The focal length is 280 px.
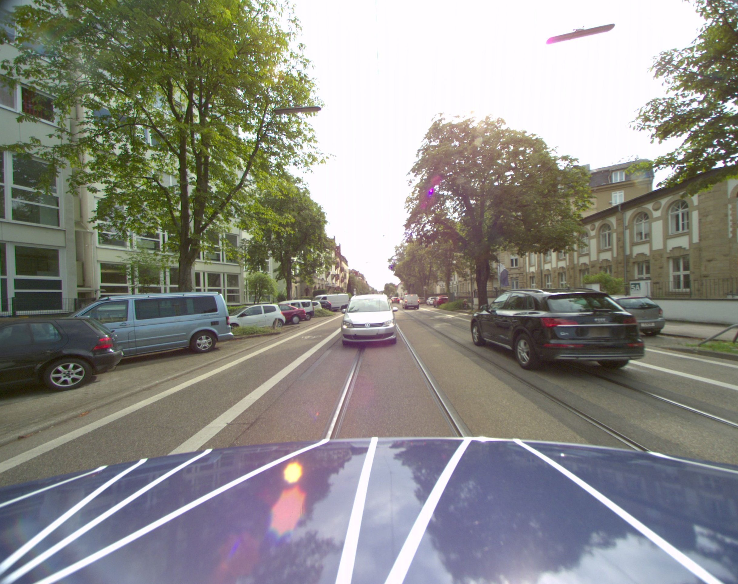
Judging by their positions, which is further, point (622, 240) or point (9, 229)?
point (622, 240)

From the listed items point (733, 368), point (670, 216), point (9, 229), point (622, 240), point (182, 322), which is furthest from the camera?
point (622, 240)

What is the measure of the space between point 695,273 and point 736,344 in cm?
1279

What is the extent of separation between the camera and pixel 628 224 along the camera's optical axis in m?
20.6

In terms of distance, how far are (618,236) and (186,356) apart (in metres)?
29.0

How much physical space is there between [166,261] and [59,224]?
16.0 ft

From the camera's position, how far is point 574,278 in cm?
2623

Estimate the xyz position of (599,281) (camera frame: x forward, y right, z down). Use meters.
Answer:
(16.50, 14.06, -0.60)

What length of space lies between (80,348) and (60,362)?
34 cm

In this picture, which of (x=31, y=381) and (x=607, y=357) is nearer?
(x=607, y=357)

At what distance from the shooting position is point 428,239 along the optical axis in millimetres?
27054

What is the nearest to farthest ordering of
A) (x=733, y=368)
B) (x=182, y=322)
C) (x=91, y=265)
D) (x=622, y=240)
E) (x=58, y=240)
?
(x=733, y=368) < (x=182, y=322) < (x=58, y=240) < (x=91, y=265) < (x=622, y=240)

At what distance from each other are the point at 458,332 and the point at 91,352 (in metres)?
11.7

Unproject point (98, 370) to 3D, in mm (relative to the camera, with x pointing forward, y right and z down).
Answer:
(5738, -5500, 1608)

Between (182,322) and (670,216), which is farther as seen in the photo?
(670,216)

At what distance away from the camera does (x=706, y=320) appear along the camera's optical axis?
10475 mm

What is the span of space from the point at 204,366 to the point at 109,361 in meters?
2.03

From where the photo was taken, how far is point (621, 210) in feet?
67.9

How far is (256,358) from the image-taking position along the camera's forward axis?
27.5 ft

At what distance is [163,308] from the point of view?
27.4ft

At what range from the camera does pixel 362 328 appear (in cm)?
841

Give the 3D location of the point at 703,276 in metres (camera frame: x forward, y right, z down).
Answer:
(15.55, 19.34, -0.86)

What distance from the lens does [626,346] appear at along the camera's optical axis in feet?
11.4
